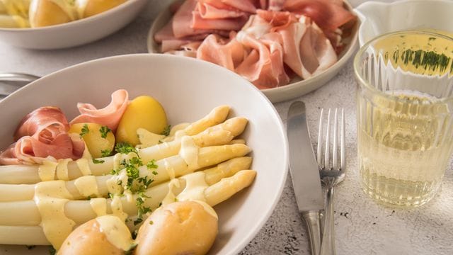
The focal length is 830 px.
<question>The boiled potato located at (x=141, y=119) is how far from the camera?
a) 1164 millimetres b) 645 millimetres</question>
<answer>b</answer>
<question>Guess how far the glass base located at (x=400, y=192) is from the lens.
a) 1145 millimetres b) 4160 millimetres c) 600 millimetres d) 2182 millimetres</question>
<answer>c</answer>
<question>Taking the point at (x=189, y=210) as the reference, how far behind it is the fork tine located at (x=342, y=141) in depth?
a) 168 millimetres b) 103 millimetres</question>
<answer>b</answer>
<question>Which of the point at (x=233, y=126) and the point at (x=276, y=81) is the camera farther from?
a) the point at (x=276, y=81) b) the point at (x=233, y=126)</question>
<answer>a</answer>
<question>From this vantage point, how far off is the cured ham located at (x=105, y=112)?
a) 641 millimetres b) 297 millimetres</question>
<answer>a</answer>
<question>Please tell me the depth of the point at (x=179, y=62) as seen from the camera.
a) 139 millimetres b) 671 millimetres c) 306 millimetres d) 1474 millimetres</question>
<answer>b</answer>
